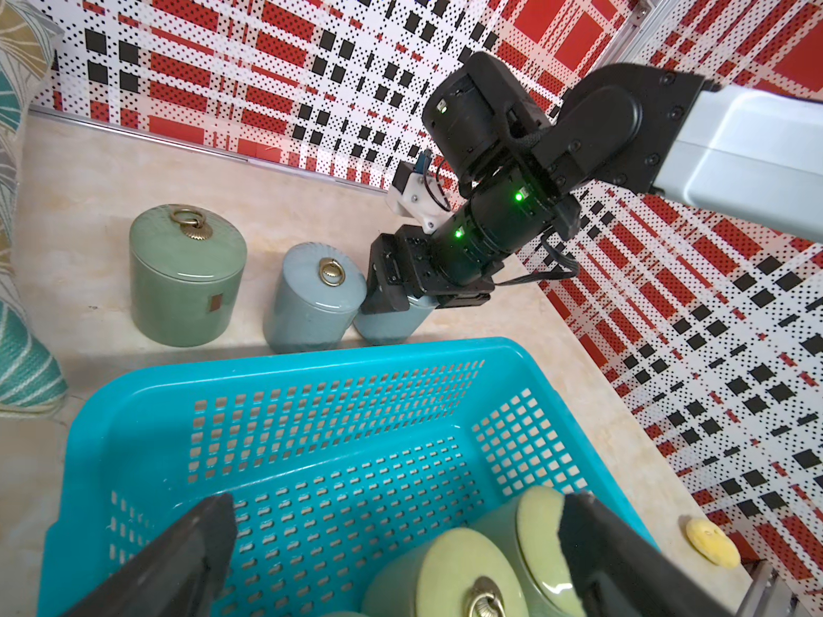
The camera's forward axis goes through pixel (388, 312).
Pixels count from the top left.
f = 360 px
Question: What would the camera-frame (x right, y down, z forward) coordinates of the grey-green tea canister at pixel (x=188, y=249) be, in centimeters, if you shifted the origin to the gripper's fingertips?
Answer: -15.6, -9.5, 17.2

